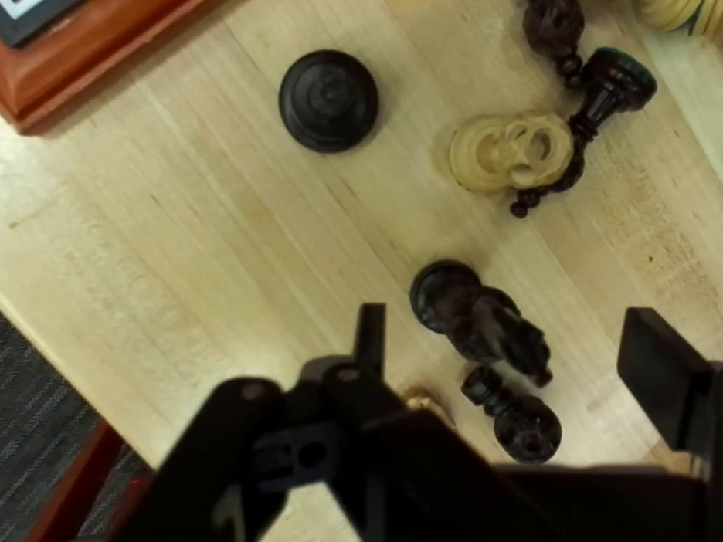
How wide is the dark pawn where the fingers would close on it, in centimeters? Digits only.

3.6

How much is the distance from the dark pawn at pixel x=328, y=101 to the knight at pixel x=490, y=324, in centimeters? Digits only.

10.2

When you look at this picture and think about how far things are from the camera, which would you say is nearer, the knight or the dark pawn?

knight

